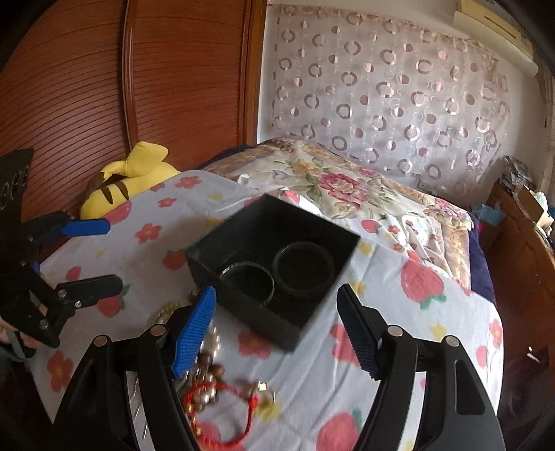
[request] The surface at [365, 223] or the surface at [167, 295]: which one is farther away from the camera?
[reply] the surface at [365, 223]
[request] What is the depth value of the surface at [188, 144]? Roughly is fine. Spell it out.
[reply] nine hundred twenty-seven millimetres
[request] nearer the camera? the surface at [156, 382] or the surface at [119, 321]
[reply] the surface at [156, 382]
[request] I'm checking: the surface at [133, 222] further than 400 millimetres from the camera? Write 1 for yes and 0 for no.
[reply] 0
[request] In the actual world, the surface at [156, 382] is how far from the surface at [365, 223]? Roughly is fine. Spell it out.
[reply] eight hundred twenty-two millimetres
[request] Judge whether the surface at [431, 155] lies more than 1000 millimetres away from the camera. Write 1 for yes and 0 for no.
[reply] 1
